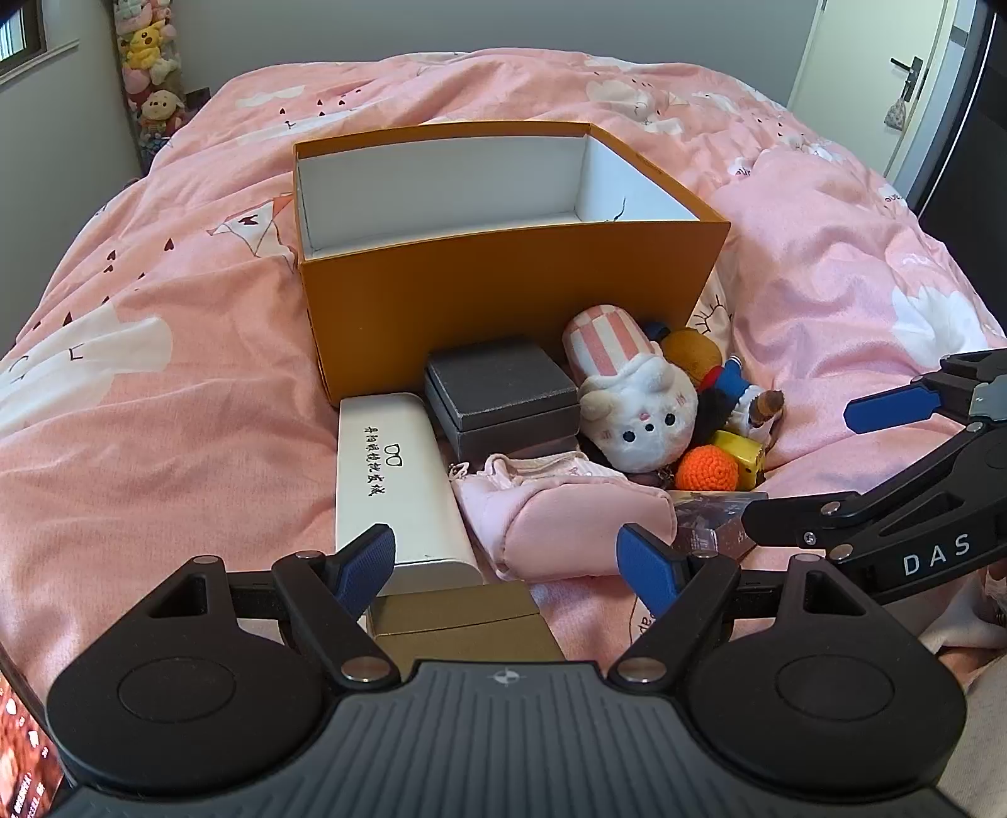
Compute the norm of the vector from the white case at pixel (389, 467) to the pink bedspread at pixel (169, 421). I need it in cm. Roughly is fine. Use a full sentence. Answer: Taking depth into account, the white case at pixel (389, 467) and the pink bedspread at pixel (169, 421) are 11 cm apart.
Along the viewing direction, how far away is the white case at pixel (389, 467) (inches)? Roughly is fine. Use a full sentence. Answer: The depth of the white case at pixel (389, 467) is 8 in.
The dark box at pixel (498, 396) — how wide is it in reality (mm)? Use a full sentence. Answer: The width of the dark box at pixel (498, 396) is 68 mm.
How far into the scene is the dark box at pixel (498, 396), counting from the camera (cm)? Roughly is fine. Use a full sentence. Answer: The dark box at pixel (498, 396) sits 22 cm from the camera.
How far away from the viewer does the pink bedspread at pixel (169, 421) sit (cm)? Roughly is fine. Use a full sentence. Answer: Looking through the camera, the pink bedspread at pixel (169, 421) is about 17 cm away.
